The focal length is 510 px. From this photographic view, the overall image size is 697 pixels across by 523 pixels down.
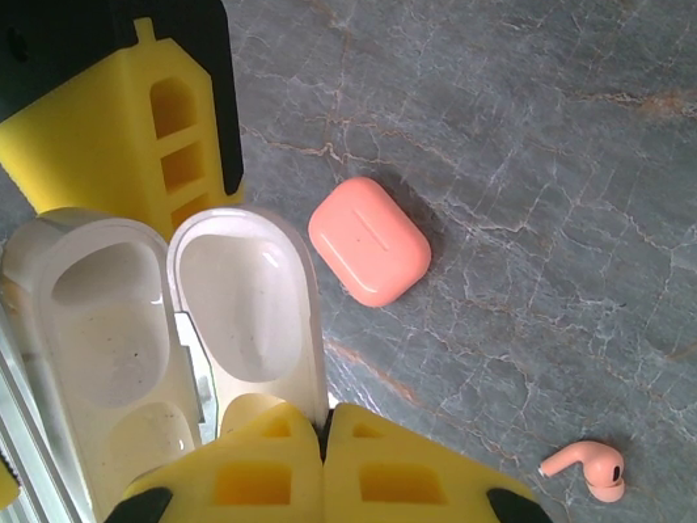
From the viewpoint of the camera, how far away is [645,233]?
213mm

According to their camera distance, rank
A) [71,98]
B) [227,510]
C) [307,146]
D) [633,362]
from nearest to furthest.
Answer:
[227,510], [71,98], [633,362], [307,146]

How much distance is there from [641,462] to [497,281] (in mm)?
91

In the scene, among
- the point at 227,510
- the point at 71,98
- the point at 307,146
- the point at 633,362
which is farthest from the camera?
the point at 307,146

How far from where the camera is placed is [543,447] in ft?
0.75

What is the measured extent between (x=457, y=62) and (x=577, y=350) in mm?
142

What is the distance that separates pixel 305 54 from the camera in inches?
10.86

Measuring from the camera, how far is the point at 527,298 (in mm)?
231

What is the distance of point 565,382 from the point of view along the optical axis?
0.23 meters

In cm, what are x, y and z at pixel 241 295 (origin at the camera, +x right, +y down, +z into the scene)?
(-1.7, 0.5, 8.0)

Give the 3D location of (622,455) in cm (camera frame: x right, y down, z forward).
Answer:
(11.2, 7.9, 21.6)

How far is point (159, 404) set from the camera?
0.274 feet

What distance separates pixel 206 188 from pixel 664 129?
0.20 metres

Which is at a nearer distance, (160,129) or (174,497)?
(174,497)

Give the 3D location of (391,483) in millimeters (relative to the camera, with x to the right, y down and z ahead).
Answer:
(6, 31, 73)

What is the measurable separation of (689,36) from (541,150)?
70mm

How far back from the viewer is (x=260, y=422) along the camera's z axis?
8.2cm

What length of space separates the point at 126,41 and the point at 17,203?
0.36 metres

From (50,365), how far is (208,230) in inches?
1.15

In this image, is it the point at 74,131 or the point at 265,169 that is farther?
the point at 265,169

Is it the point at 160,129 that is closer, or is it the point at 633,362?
the point at 160,129

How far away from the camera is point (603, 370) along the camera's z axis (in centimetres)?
21.9

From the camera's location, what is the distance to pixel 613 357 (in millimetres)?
218
